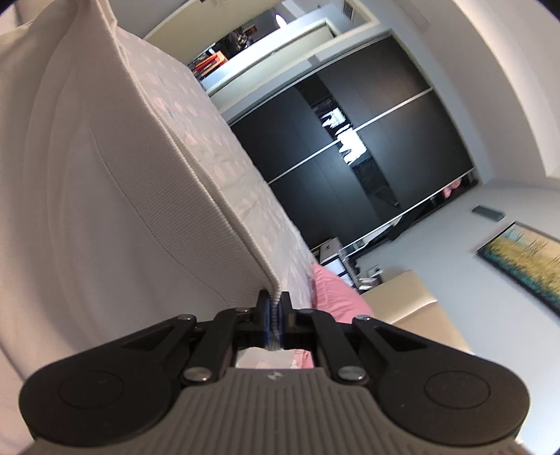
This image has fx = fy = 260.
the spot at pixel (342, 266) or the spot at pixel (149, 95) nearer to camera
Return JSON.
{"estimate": "spot at pixel (149, 95)"}

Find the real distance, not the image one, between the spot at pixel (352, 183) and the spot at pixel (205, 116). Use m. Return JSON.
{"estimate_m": 1.67}

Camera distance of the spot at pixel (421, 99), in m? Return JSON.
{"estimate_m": 2.05}

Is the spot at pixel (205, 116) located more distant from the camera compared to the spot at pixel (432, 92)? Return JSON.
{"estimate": false}

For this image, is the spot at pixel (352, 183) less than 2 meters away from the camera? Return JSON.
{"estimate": false}

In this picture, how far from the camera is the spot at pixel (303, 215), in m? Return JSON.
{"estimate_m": 2.55}

